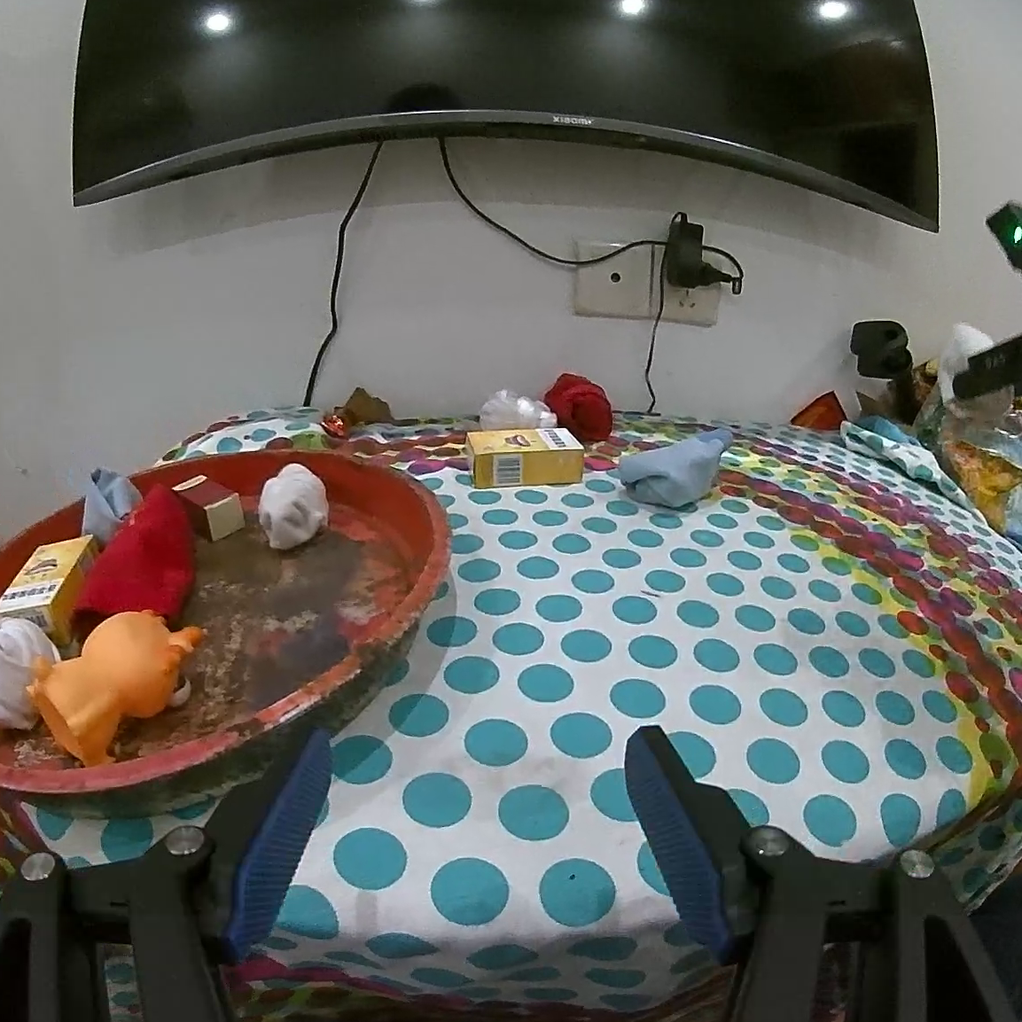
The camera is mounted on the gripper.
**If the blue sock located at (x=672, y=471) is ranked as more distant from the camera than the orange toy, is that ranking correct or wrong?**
correct

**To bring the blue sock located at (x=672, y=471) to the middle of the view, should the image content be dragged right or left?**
left

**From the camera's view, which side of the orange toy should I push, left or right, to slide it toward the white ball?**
left

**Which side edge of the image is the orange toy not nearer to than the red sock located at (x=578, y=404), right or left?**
right

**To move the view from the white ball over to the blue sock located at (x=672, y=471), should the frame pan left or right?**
right

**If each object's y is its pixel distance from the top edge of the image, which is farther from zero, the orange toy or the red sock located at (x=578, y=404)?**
the orange toy

